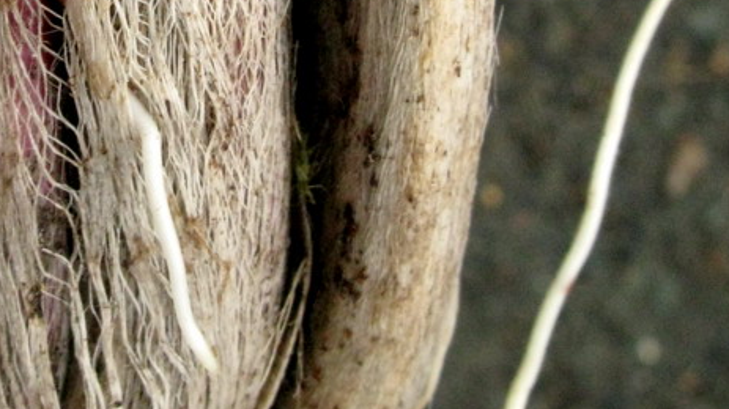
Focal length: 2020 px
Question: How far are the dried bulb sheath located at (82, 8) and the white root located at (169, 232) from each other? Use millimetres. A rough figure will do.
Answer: 16 millimeters

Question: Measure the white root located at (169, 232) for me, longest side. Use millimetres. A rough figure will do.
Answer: 20 millimeters

